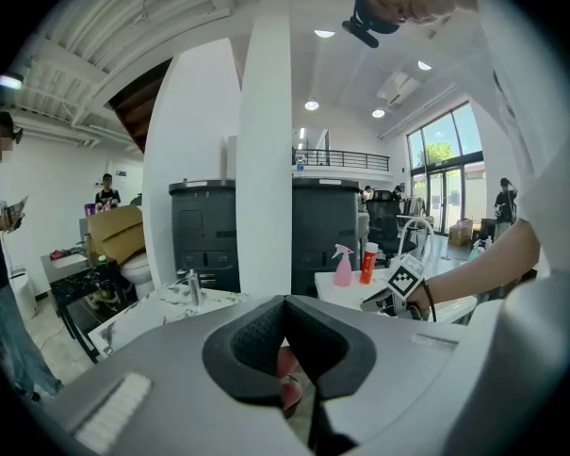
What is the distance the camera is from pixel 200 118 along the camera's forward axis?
110.2 centimetres

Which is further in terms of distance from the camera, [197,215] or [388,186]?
[388,186]

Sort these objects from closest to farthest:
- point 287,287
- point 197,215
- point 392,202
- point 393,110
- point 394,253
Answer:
point 287,287
point 197,215
point 394,253
point 392,202
point 393,110

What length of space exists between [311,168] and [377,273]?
5429 millimetres

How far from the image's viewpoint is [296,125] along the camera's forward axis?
17.074ft

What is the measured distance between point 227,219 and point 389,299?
2.716ft

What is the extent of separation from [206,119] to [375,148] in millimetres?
6707

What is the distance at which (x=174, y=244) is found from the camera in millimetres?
799

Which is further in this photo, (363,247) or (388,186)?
(388,186)

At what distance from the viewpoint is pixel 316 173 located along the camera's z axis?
5440 millimetres

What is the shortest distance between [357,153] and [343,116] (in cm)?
170.5

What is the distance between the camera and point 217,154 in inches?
61.21

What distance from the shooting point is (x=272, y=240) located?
536 mm

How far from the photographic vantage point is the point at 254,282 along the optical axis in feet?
1.833

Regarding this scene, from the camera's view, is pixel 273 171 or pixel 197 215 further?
pixel 197 215

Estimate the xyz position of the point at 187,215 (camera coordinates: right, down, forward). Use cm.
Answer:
(-60.8, -7.7, 78.1)

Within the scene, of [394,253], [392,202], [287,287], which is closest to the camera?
[287,287]

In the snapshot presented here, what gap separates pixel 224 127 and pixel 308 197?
175.9cm

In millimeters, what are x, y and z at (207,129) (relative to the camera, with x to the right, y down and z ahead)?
(-858, -1087, 1269)

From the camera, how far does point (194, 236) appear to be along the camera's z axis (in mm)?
800

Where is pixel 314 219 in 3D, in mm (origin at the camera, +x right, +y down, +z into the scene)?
(170, -46, 814)

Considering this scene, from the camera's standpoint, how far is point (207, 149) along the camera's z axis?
134.5cm

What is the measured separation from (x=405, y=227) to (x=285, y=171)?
65.8 centimetres
